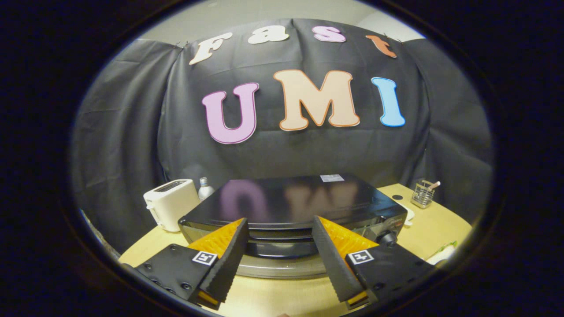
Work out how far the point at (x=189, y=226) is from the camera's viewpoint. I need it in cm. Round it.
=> 16 cm.
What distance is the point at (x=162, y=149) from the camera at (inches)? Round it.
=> 25 in.
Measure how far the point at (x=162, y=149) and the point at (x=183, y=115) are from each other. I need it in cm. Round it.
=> 28 cm.
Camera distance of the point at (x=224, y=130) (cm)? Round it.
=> 62 cm.
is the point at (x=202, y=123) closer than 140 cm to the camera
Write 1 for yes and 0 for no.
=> 1
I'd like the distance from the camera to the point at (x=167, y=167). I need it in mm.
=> 663 mm.
